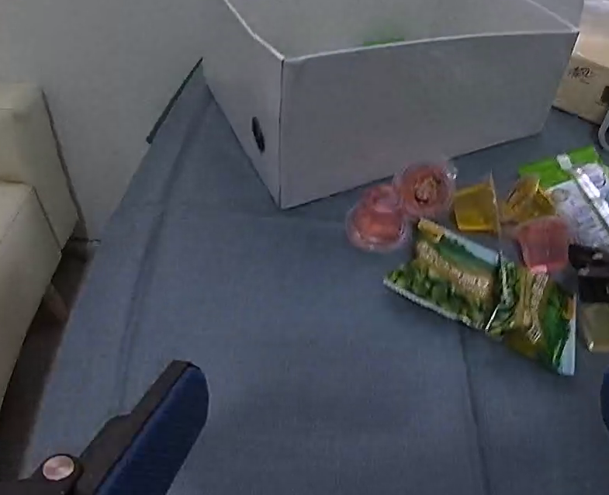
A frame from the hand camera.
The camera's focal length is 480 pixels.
Question: Compute the depth of point [527, 467] in camera coordinates. Report lengths in cm.
Answer: approximately 22 cm

Question: Depth-wise, which is further back, point [338, 142] or point [542, 126]?
Answer: point [542, 126]

Question: Guess how far the white box at [410, 100] is from the lens. Report lengths in cm.
Answer: approximately 32 cm

Question: Give me the difference in range between point [306, 7] and point [179, 238], the first being farther. Report lengths in cm.
Answer: approximately 11 cm

Question: From the camera, how far is point [575, 67] in cm?
Answer: approximately 42 cm

